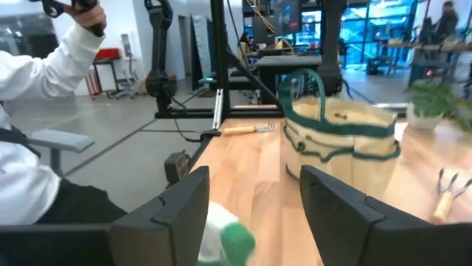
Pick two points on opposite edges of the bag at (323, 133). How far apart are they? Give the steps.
Physical span ≈ 18.0 cm
Edge pixels: (285, 114), (393, 168)
Span in the image = √((393 − 285)² + (168 − 114)²) = 121 px
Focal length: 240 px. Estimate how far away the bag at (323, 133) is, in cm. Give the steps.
Distance = focal length × physical span / span in the image = 240 × 18.0 / 121 = 35.7 cm
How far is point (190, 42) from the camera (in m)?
5.38
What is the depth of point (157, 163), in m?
2.29
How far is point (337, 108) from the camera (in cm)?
44.9
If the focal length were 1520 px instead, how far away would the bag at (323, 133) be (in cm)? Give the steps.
Distance = focal length × physical span / span in the image = 1520 × 18.0 / 121 = 226.1 cm
